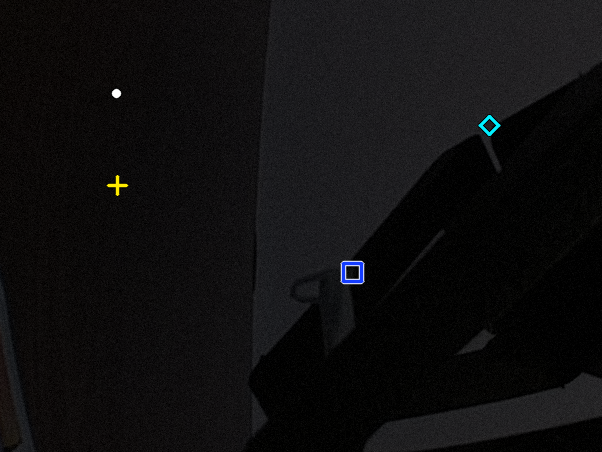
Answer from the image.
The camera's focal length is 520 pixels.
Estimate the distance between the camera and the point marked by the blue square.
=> 10.8 cm
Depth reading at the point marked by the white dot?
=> 27.1 cm
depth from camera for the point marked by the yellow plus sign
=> 27.9 cm
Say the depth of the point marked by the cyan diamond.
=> 70.7 cm
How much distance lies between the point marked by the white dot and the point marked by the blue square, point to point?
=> 21.7 cm
